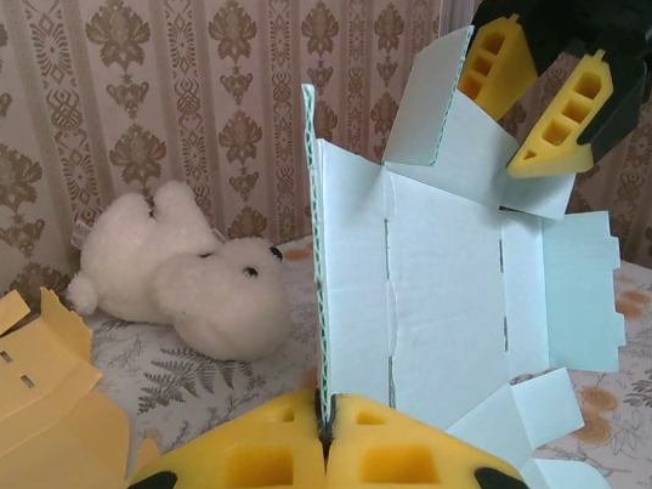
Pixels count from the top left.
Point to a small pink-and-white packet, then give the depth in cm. No small pink-and-white packet visible.
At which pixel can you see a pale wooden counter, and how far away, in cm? Not found.
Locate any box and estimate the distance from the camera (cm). (446,256), 19.3 cm
